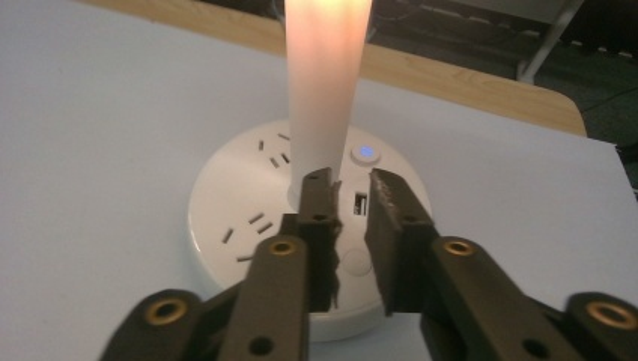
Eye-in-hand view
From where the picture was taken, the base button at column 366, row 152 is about 177 millimeters away.
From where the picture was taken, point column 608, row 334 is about 52 millimeters away.
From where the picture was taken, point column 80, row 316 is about 143 millimeters away.
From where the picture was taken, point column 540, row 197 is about 211 millimeters away.
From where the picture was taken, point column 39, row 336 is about 137 millimeters away.
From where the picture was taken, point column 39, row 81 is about 240 millimeters away.
